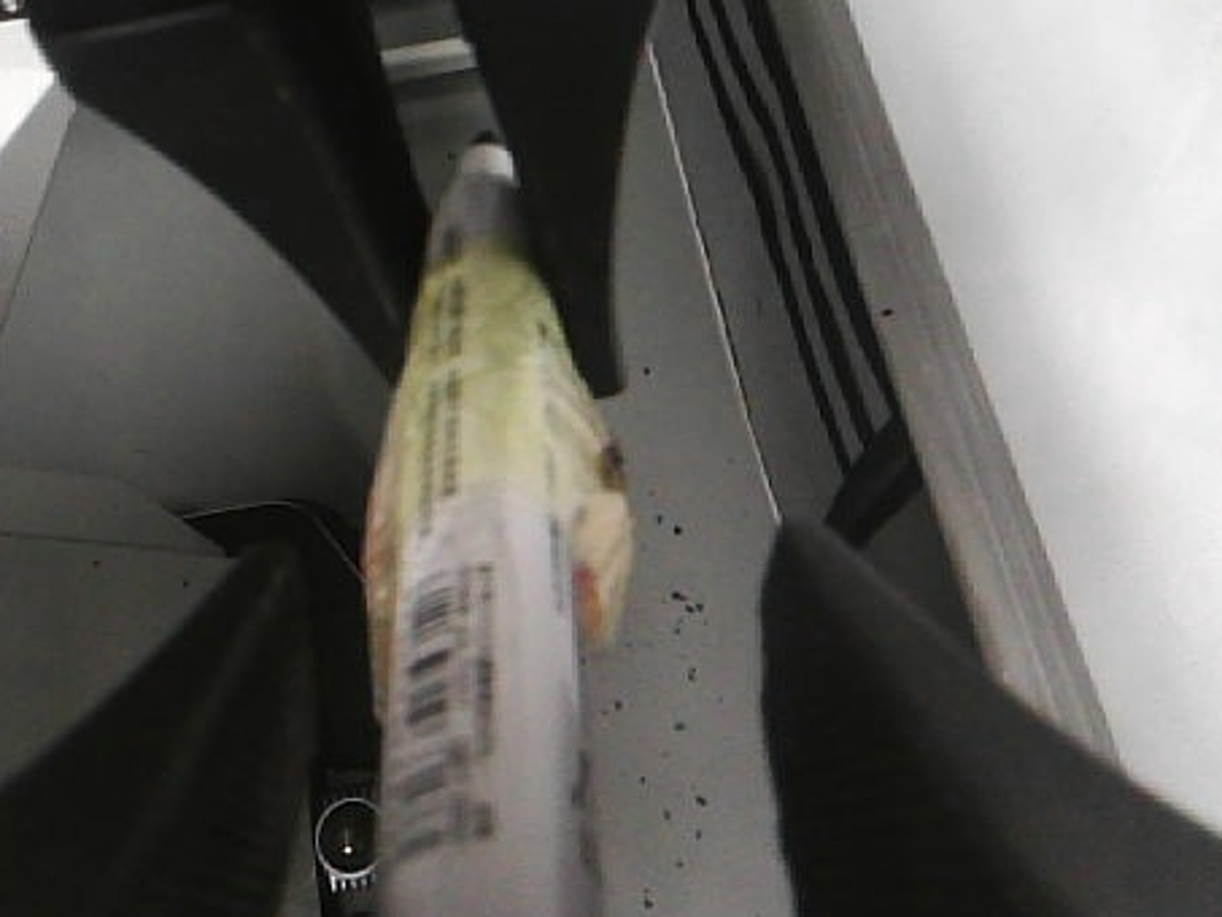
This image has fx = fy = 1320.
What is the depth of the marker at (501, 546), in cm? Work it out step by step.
Real size ≈ 2.5 cm
Endpoints: (365, 546), (632, 546)
Apparent size = 632 − 365 = 267 px
Depth = focal length × real size ÷ apparent size = 1320 × 2.5 ÷ 267 = 12.4 cm
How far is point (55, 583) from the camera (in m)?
0.656
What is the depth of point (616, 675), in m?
1.078
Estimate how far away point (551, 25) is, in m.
0.119
